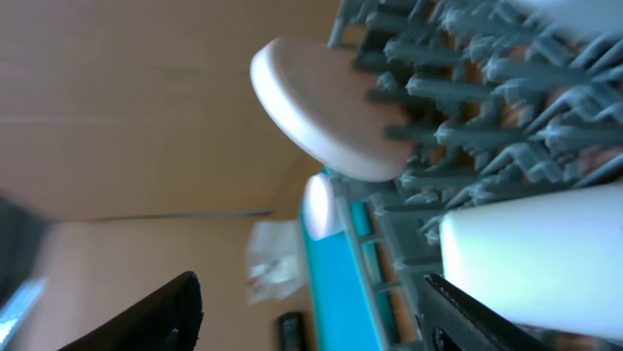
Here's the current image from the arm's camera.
Any idea how far point x=187, y=325 is from the point located at x=535, y=263? Answer: Roughly 15.5 centimetres.
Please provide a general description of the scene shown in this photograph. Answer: A dark grey rack with rows of prongs holds a round pinkish-brown object with a white rim and some white objects. A bright blue item lies beside the rack, and a crumpled, pale translucent item and a small dark object are visible on the tan surface beyond. The black fingers of a gripper appear at the bottom edge, and much of the view is blurred.
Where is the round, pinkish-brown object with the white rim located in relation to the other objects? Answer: It is resting in the dark grey rack.
closer one? point x=187, y=325 / the point located at x=535, y=263 Answer: Point x=187, y=325.
How far is point x=235, y=253 to point x=207, y=221? Answer: Roughly 16.3 centimetres.
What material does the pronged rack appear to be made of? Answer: The rack appears to be made of plastic.
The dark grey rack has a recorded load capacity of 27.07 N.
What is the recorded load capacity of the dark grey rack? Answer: 27.07 N
